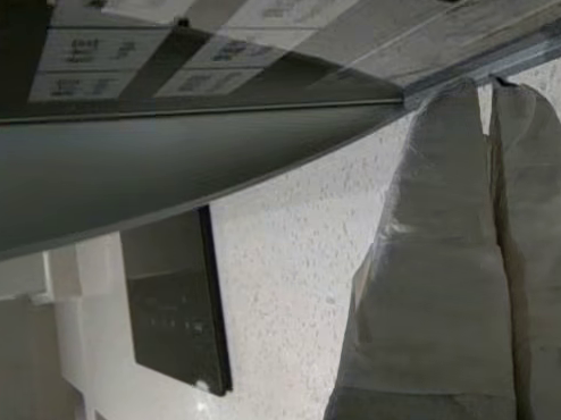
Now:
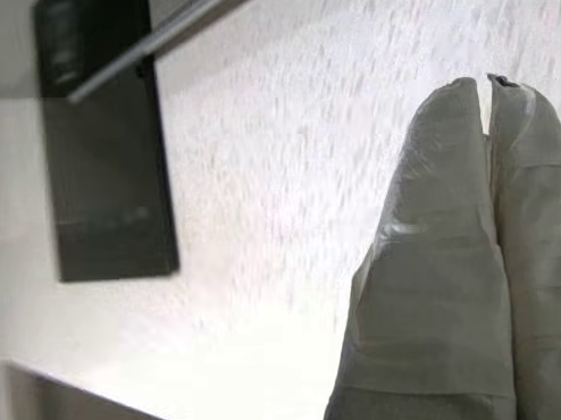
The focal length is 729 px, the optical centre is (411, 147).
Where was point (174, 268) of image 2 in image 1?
[228, 387]
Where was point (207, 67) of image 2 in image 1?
[250, 209]
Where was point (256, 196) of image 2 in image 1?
[293, 346]
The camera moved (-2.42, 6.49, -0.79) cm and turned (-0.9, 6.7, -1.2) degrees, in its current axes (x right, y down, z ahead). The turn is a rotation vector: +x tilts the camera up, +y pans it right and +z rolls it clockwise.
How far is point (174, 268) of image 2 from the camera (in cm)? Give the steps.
In image 1: (228, 387)
Lens distortion: small
Corrected for the turn = (228, 387) rotated by (0.9, -6.7, 1.2) degrees = (130, 378)
Parallax in y = 378 - 268 = 110 px
Pixels from centre = 378 - 147 = 231 px
Depth = (focal length * move down - pixels from centre * move ahead) / parallax = (729 * 6.49 - 231 * (-0.79)) / 110 = (4731.21 - (-182.49)) / 110 = 4913.7 / 110 = 44.7 cm
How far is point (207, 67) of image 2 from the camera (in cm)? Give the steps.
In image 1: (250, 209)
Lens distortion: small
Corrected for the turn = (250, 209) rotated by (0.9, -6.7, 1.2) degrees = (157, 195)
Parallax in y = 195 - 67 = 128 px
Pixels from centre = 195 - 147 = 48 px
Depth = (focal length * move down - pixels from centre * move ahead) / parallax = (729 * 6.49 - 48 * (-0.79)) / 128 = (4731.21 - (-37.92)) / 128 = 4769.13 / 128 = 37.3 cm
